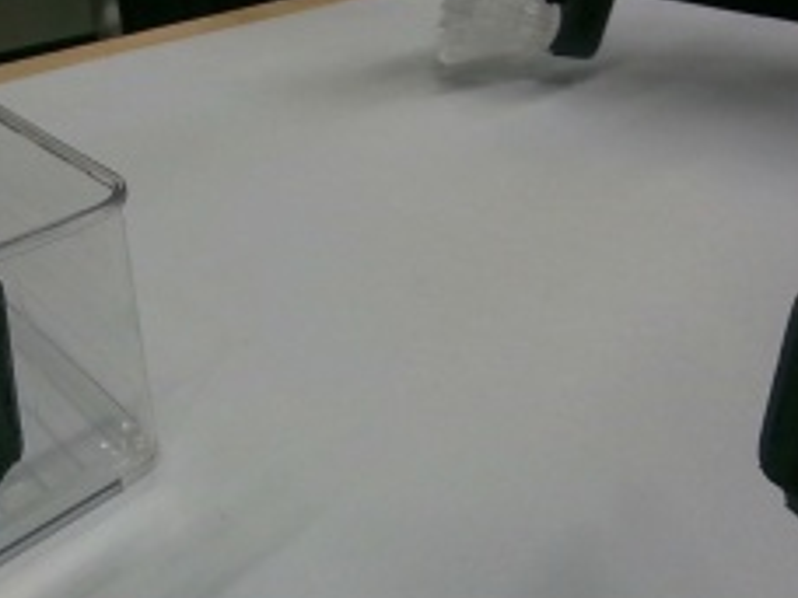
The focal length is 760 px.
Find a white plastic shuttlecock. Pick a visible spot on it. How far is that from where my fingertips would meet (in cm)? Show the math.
Where the fingertips would meet: pixel (387, 330), depth ≈ 11.2 cm
White plastic shuttlecock: pixel (502, 22), depth ≈ 40.5 cm
Ahead = object depth − fingertip depth = 40.5 − 11.2 = 29.3 cm
Right of the fingertips ≈ 9.0 cm
Down from the fingertips ≈ -14.8 cm
Straight-line distance = √(ahead² + right² + down²) = √(29.3² + 9.0² + (-14.8)²) = 34.0 cm
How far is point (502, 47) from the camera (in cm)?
41.6
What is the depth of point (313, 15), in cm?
54.4
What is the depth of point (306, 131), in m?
0.37
